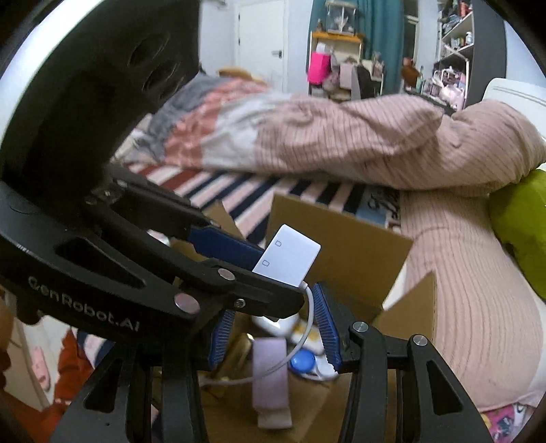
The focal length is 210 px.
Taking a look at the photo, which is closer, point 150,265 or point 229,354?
point 150,265

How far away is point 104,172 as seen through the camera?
79mm

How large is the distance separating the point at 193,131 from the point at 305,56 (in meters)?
2.68

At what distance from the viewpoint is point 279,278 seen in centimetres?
11.1

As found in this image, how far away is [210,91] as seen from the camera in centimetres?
59.1

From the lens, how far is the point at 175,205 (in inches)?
4.59

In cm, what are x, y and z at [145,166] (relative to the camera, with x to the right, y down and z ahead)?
(-40.9, -21.4, 56.8)

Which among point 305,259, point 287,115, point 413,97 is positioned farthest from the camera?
point 287,115

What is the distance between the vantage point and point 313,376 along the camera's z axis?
0.20 meters

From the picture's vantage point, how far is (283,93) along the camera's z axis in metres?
0.60

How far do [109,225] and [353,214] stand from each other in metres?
0.43

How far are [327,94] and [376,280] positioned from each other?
8.697 ft

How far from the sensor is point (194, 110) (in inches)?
23.04

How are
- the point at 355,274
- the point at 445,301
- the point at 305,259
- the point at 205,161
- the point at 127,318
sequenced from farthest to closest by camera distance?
the point at 205,161 > the point at 445,301 > the point at 355,274 > the point at 305,259 > the point at 127,318

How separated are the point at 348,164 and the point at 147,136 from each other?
665mm

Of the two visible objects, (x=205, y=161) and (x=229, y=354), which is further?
(x=205, y=161)

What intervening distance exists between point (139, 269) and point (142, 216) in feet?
0.21

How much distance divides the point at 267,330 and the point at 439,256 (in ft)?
0.93

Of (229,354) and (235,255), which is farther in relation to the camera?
(229,354)

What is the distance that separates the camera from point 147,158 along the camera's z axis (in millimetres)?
572

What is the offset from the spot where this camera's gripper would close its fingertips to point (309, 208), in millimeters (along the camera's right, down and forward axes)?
(30, -56, 44)

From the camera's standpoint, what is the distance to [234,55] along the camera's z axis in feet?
7.90

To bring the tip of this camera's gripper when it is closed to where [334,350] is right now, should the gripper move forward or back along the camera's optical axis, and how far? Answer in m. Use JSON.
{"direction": "back", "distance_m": 0.062}

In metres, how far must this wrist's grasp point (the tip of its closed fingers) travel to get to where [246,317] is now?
0.13

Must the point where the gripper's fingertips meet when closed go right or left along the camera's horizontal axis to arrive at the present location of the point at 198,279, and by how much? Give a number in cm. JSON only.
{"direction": "left", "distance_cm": 2.5}

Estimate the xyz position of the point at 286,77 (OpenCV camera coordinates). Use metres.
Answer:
(0.196, -2.219, 2.400)

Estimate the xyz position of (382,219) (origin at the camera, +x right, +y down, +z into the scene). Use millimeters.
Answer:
(237, -27, 410)
